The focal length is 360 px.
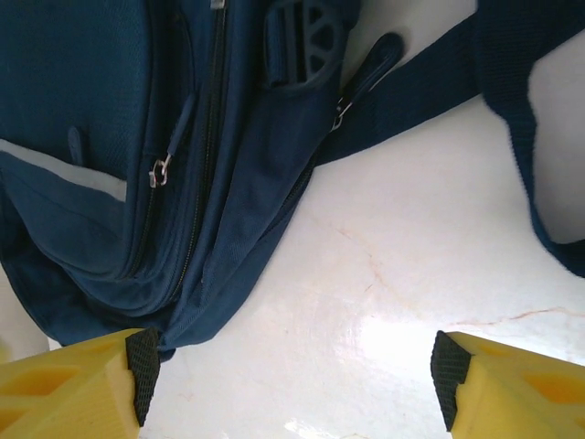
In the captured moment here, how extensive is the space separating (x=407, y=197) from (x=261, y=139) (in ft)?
0.213

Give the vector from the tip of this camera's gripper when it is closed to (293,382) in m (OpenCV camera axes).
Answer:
(0.000, 0.062, 0.116)

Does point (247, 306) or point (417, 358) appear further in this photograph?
point (247, 306)

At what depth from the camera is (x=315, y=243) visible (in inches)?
7.28

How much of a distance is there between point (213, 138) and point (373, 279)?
3.74 inches

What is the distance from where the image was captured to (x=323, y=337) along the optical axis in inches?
7.51

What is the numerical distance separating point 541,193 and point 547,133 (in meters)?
0.019

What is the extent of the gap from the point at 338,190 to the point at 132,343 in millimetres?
115

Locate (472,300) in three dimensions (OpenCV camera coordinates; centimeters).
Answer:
(7.0, 3.1, 13.8)

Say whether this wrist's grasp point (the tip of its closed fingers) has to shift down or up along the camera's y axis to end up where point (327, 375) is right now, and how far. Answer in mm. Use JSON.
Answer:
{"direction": "down", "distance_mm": 50}

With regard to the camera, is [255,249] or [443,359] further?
[255,249]

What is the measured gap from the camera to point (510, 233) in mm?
126

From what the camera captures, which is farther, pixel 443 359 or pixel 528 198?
pixel 528 198

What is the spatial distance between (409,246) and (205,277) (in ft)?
0.313

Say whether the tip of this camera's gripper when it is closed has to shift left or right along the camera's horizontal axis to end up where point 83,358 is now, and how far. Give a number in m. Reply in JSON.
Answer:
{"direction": "left", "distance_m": 0.044}

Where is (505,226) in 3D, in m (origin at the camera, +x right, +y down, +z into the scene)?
(0.077, 0.002, 0.127)

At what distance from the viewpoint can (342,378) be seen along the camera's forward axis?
18.6cm

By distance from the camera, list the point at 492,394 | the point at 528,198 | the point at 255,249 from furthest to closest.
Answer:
the point at 255,249
the point at 528,198
the point at 492,394

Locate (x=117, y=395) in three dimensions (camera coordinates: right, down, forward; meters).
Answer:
(-0.036, 0.037, 0.074)

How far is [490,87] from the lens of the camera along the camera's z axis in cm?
11.6

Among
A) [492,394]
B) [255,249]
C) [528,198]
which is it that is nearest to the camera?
[492,394]

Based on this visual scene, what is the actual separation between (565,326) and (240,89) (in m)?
0.143

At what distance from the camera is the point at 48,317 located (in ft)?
0.774

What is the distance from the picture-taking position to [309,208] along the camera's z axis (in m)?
0.184

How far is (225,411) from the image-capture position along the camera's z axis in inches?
10.34

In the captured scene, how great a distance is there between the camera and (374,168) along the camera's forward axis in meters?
0.157

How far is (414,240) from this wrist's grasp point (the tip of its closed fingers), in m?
0.080
